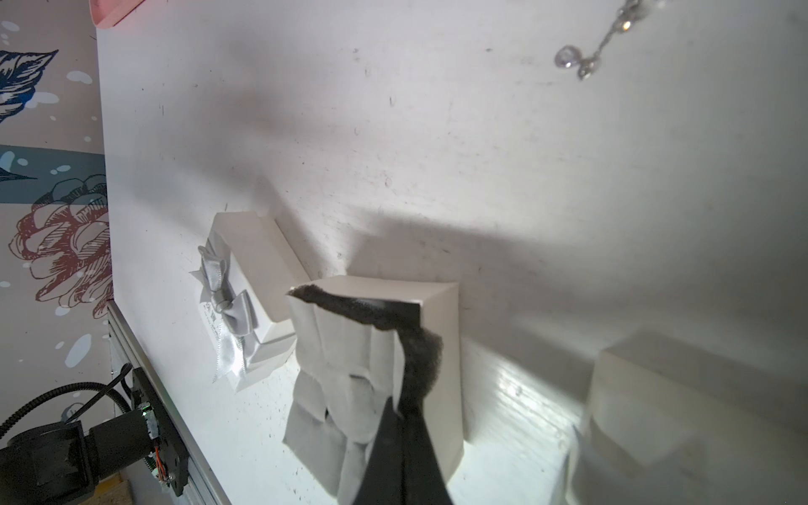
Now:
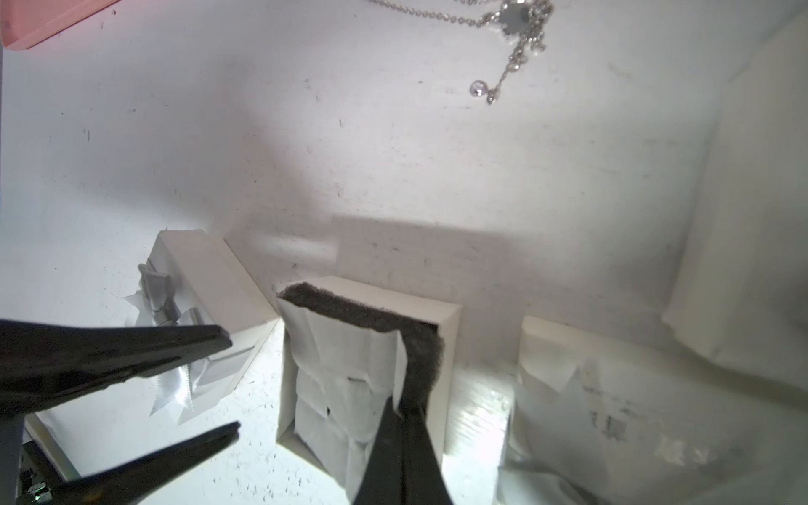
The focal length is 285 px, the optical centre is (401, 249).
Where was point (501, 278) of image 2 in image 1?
[574, 302]
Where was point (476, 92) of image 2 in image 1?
[564, 63]
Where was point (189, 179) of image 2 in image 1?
[244, 157]
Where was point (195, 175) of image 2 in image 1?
[249, 153]
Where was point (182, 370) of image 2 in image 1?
[237, 347]
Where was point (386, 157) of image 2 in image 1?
[440, 144]
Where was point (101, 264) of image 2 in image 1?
[178, 231]
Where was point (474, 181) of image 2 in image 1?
[549, 179]
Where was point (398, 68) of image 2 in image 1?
[461, 32]
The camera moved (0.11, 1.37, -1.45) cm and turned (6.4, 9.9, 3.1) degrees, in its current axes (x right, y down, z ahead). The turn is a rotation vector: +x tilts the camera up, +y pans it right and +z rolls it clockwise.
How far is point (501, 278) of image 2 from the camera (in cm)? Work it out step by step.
In image 1: (574, 302)
Lens distortion: small
Corrected for the turn = (574, 302) rotated by (-6.4, -9.9, -3.1) degrees = (519, 322)
Disparity in y = 322 − 278 = 44 px
Pixels from centre = 322 − 249 = 73 px
Depth = (focal length × move down − pixels from centre × move ahead) ÷ disparity = (285 × 1.37 − 73 × (-1.45)) ÷ 44 = (390.45 − (-105.85)) ÷ 44 = 496.3 ÷ 44 = 11.3 cm
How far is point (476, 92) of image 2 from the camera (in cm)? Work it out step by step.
In image 1: (564, 63)
Lens distortion: small, but non-square pixels can throw off triangulation
Depth ≈ 11.7 cm
